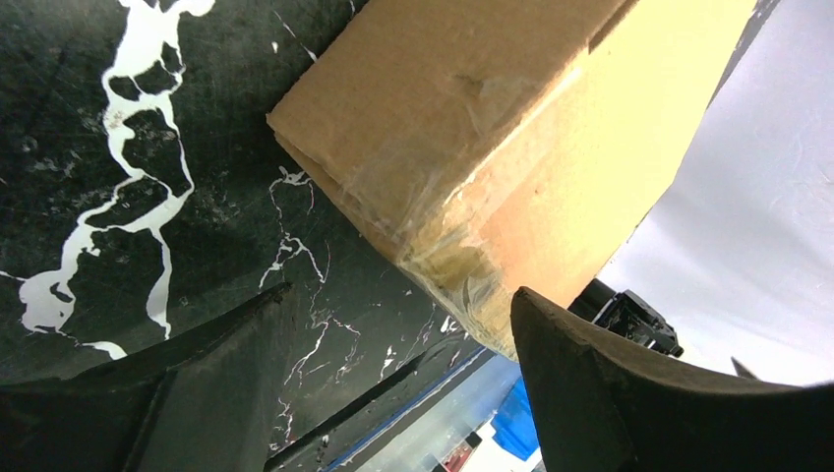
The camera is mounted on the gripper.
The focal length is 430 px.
Lateral shift needed to align the end effector with the box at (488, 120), in mm?
right by 20
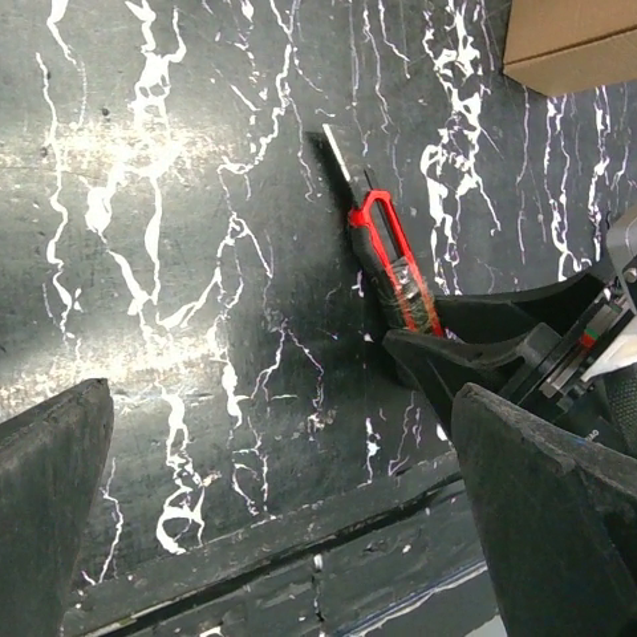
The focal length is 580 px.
Lateral shift needed to align the end effector with the box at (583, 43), in mm?
right by 184
